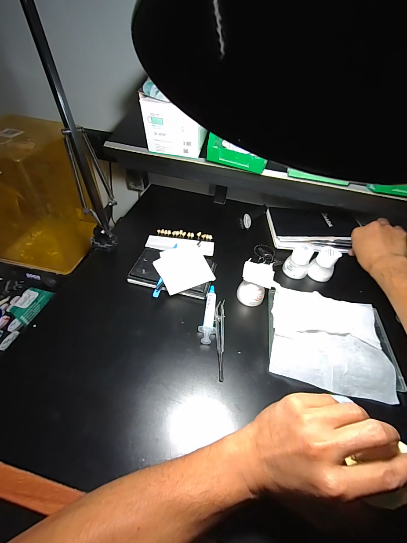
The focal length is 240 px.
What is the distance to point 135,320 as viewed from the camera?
41.3cm

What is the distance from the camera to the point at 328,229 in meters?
0.581

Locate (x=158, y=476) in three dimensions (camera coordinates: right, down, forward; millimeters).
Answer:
(-42, 192, 230)

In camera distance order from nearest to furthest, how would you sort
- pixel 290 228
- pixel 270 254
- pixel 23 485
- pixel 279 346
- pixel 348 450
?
pixel 348 450 → pixel 23 485 → pixel 279 346 → pixel 270 254 → pixel 290 228

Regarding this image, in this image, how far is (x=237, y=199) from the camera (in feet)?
2.349

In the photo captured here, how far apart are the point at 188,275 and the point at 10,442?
32.7cm

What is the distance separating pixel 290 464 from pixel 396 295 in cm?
28.5

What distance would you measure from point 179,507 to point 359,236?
48.5cm

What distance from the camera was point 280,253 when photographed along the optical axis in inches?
22.39

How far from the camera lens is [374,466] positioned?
194 millimetres

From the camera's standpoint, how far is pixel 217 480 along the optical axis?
222mm

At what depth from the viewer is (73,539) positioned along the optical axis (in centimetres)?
19.5

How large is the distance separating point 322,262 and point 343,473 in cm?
37.9

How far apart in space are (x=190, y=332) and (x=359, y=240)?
14.01 inches

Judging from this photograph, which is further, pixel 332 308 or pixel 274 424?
pixel 332 308

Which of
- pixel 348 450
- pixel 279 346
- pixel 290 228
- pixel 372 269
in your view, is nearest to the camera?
pixel 348 450

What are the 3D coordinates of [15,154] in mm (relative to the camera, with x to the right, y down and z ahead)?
(-337, -209, 437)

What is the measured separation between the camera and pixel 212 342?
0.397 meters

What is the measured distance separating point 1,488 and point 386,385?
0.494m

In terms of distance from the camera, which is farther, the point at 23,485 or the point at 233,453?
the point at 23,485

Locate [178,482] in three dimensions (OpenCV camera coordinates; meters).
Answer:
(-0.023, 0.192, 0.223)

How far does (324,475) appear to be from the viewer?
18.8 centimetres

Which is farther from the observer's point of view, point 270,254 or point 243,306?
point 270,254
